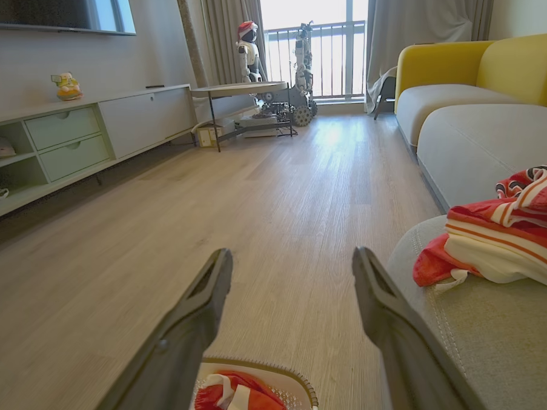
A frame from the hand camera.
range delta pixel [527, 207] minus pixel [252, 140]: -8.4 feet
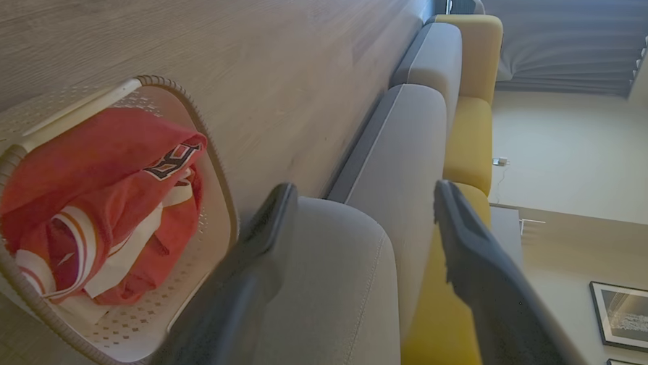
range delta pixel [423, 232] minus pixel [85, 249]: 2.6 feet
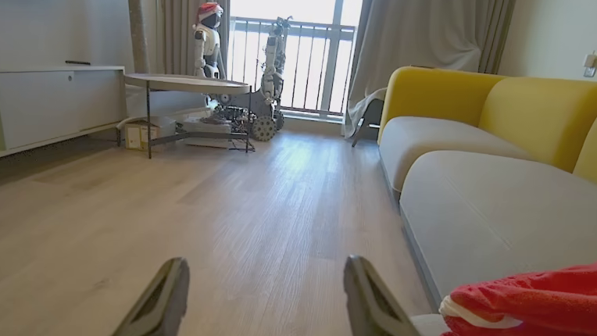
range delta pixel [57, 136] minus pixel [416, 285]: 2.3 feet
